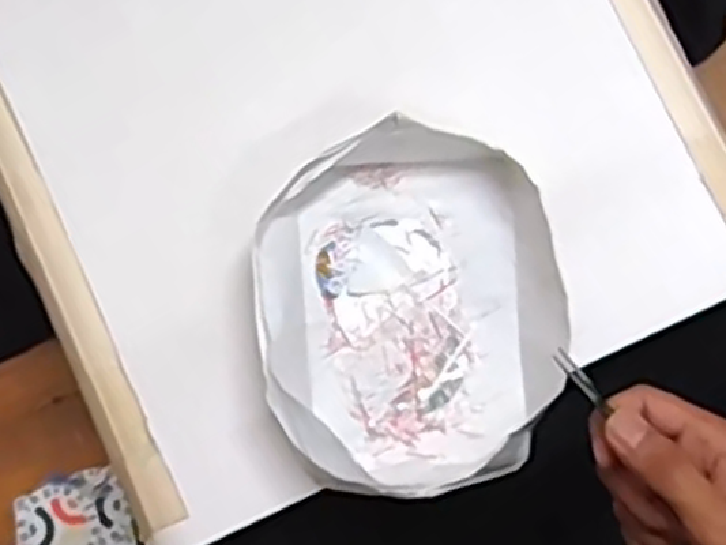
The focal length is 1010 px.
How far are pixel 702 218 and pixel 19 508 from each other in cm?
49.1

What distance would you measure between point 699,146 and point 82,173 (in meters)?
0.36

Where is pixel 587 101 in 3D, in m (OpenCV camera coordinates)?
(0.134, -0.101, 0.598)

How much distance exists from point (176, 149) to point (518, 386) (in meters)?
0.24

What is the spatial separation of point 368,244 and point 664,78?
20.4 cm

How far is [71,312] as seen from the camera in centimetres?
58.4

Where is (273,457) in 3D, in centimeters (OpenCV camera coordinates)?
(-4.9, 10.2, 55.9)

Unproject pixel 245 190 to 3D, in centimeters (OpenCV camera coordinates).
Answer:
(-6.8, -4.8, 59.9)

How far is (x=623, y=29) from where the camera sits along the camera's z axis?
0.60m

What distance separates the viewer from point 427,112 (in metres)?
0.61

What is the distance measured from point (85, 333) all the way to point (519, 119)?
27.9cm

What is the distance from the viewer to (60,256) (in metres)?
0.59

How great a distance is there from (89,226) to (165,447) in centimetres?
13.4

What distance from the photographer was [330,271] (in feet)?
1.87

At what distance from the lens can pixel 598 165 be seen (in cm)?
59.0

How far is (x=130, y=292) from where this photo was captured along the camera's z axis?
1.901 ft

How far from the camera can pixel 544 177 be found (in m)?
0.59

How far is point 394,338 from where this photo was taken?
0.56m
